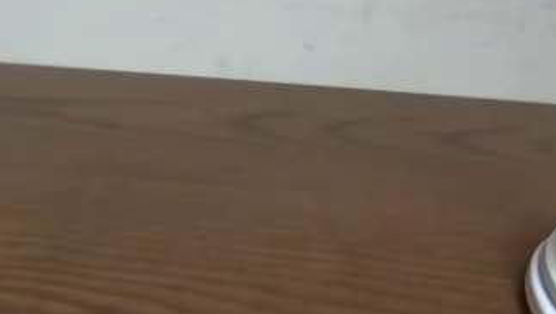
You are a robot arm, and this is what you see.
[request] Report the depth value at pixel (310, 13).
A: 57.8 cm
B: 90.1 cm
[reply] A: 57.8 cm
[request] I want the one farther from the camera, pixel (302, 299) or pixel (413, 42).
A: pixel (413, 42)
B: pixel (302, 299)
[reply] A: pixel (413, 42)
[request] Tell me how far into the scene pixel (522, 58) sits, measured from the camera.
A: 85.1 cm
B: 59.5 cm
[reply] B: 59.5 cm
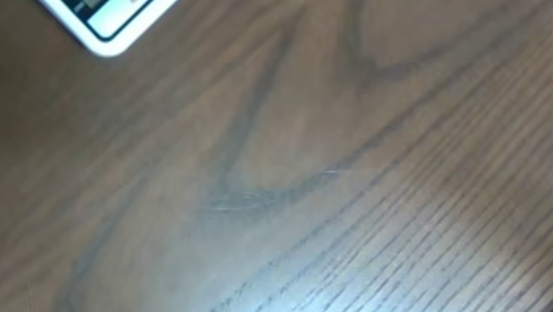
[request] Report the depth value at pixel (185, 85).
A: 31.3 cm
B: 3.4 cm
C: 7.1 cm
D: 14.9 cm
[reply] A: 31.3 cm
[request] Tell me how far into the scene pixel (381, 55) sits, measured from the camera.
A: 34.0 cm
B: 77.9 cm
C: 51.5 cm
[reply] A: 34.0 cm
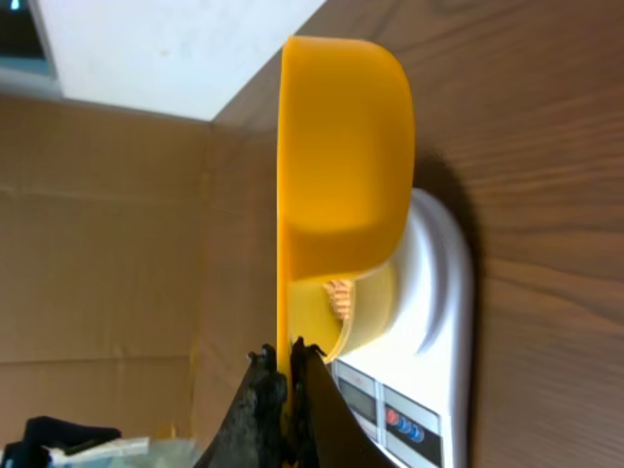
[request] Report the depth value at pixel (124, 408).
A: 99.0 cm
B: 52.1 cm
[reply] A: 99.0 cm
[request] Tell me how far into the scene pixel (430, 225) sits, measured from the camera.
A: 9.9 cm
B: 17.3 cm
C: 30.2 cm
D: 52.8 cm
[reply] C: 30.2 cm
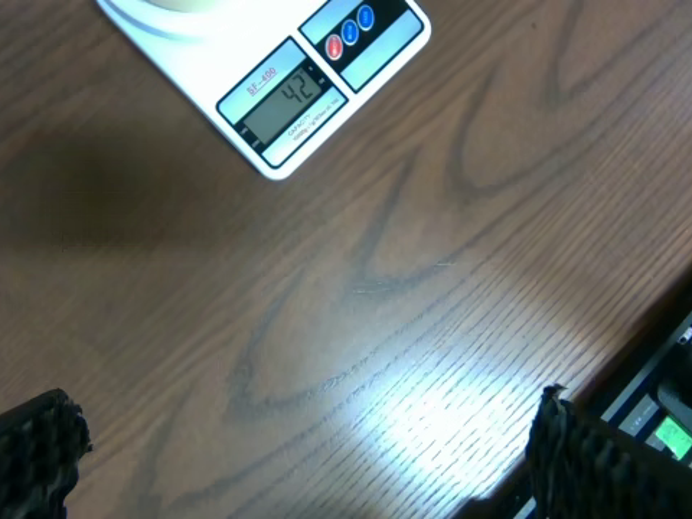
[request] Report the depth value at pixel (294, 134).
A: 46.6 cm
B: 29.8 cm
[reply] B: 29.8 cm
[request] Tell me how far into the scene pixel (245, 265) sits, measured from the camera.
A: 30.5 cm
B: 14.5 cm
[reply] A: 30.5 cm
